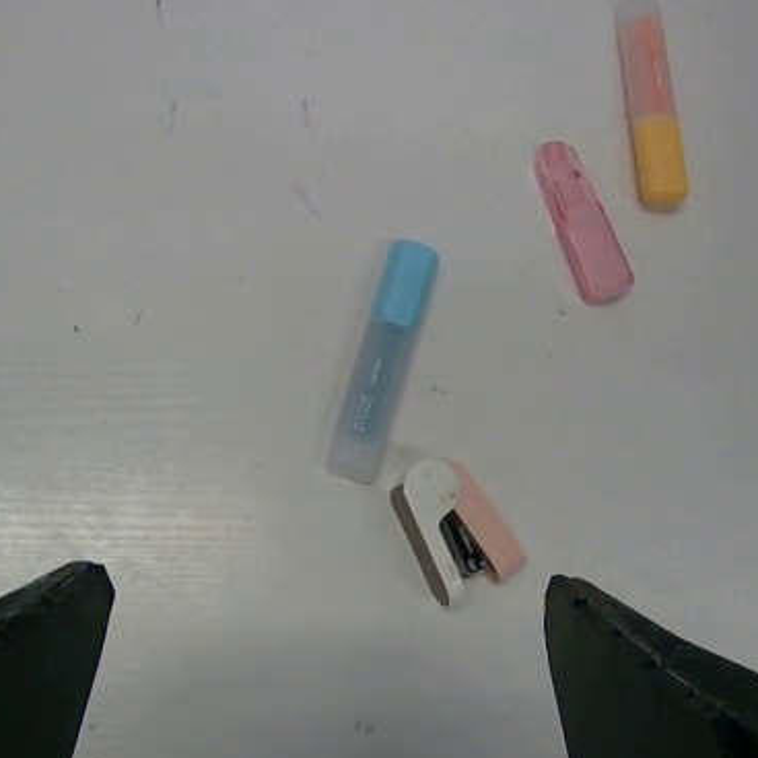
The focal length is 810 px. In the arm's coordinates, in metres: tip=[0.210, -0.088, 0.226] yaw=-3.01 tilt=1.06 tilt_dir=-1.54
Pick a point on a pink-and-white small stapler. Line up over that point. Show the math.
Pink-and-white small stapler: at (458, 532)
Spot straight below the gripper: (253, 614)
Offset right in the image ≈ 0.086 m
Offset up in the image ≈ 0.036 m
Image right, in the arm's axes = (cos(yaw), sin(yaw)) = (cos(-3.01), sin(-3.01)) = (-0.991, -0.131)
Image up, in the arm's axes = (-sin(yaw), cos(yaw)) = (0.131, -0.991)
Move = offset right × image right + offset up × image up = 0.086 × (-0.991, -0.131) + 0.036 × (0.131, -0.991) = (-0.081, -0.047) m
Target = tip + move = (0.210, -0.088) + (-0.081, -0.047) = (0.129, -0.135) m
Length of the move = √((-0.081)² + (-0.047)²) = 0.094 m
Lined up before moving (within 0.02 m)? 0.094 ≥ 0.02, so no
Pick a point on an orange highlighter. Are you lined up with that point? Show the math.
Orange highlighter: at (639, 36)
Spot straight below the gripper: (253, 614)
Offset right in the image ≈ 0.188 m
Offset up in the image ≈ 0.300 m
Image right, in the arm's axes = (cos(yaw), sin(yaw)) = (cos(-3.01), sin(-3.01)) = (-0.991, -0.131)
Image up, in the arm's axes = (-sin(yaw), cos(yaw)) = (0.131, -0.991)
Move = offset right × image right + offset up × image up = 0.188 × (-0.991, -0.131) + 0.300 × (0.131, -0.991) = (-0.147, -0.322) m
Target = tip + move = (0.210, -0.088) + (-0.147, -0.322) = (0.063, -0.410) m
Length of the move = √((-0.147)² + (-0.322)²) = 0.354 m
Lined up (within 0.02 m)? 0.354 ≥ 0.02, so no
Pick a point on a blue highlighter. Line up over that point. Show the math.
Blue highlighter: at (380, 375)
Spot straight below the gripper: (253, 614)
Offset right in the image ≈ 0.053 m
Offset up in the image ≈ 0.108 m
Image right, in the arm's axes = (cos(yaw), sin(yaw)) = (cos(-3.01), sin(-3.01)) = (-0.991, -0.131)
Image up, in the arm's axes = (-sin(yaw), cos(yaw)) = (0.131, -0.991)
Move = offset right × image right + offset up × image up = 0.053 × (-0.991, -0.131) + 0.108 × (0.131, -0.991) = (-0.038, -0.114) m
Target = tip + move = (0.210, -0.088) + (-0.038, -0.114) = (0.172, -0.202) m
Length of the move = √((-0.038)² + (-0.114)²) = 0.120 m
Lined up before moving (within 0.02 m)? 0.120 ≥ 0.02, so no
